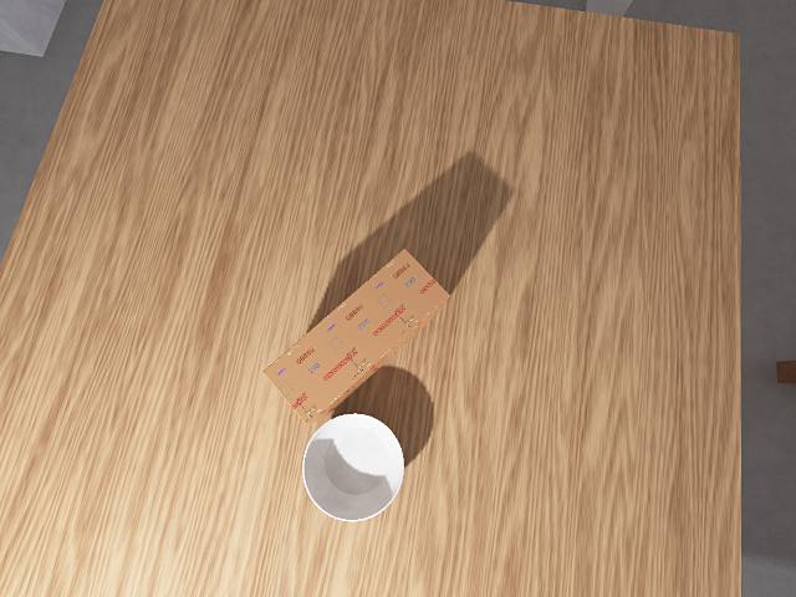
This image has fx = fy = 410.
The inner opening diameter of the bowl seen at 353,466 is 4.9 inches.
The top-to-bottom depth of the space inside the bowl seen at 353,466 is 1.6 inches.
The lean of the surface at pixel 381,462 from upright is 88 degrees.
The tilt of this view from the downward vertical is 12 degrees.
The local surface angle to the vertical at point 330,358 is 90 degrees.
